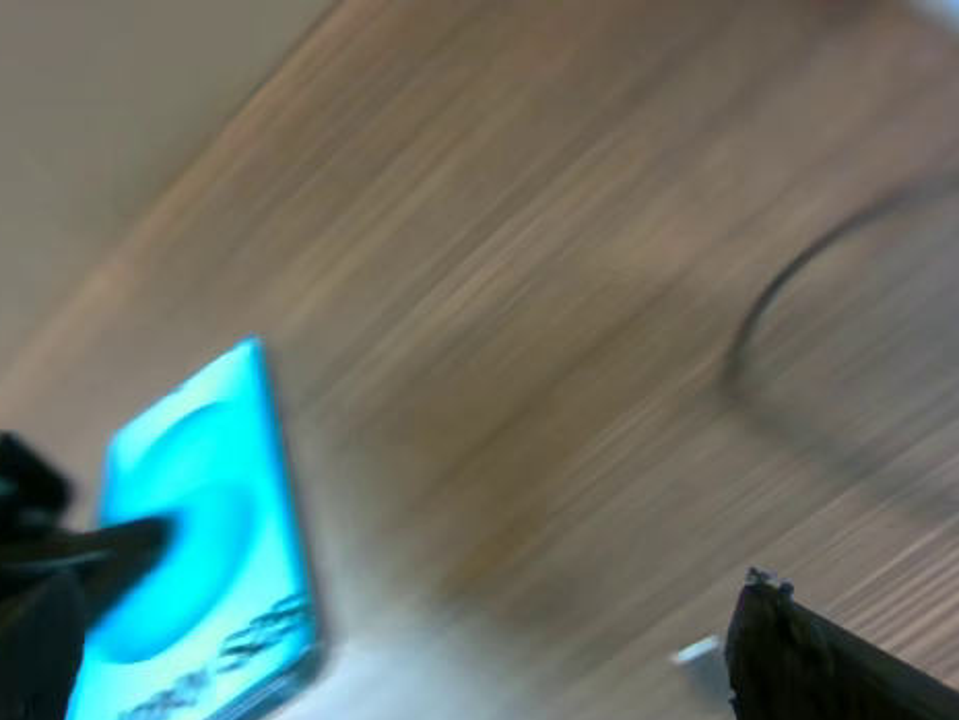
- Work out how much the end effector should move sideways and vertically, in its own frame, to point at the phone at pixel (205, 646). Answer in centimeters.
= left: 4.4 / down: 4.4
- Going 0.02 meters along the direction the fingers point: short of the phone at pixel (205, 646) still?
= yes
